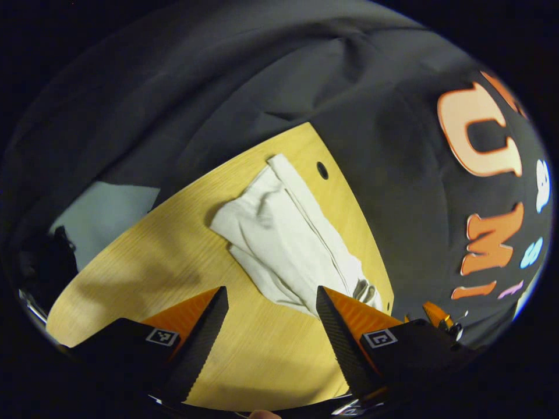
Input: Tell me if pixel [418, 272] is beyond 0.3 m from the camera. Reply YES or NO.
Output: YES
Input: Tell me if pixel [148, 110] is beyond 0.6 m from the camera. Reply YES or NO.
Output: NO
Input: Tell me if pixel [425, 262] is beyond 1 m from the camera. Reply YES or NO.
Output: NO
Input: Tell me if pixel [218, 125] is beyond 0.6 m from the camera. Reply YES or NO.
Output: NO
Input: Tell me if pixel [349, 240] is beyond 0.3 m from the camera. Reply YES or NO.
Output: YES
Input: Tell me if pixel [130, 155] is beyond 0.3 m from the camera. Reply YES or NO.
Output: YES
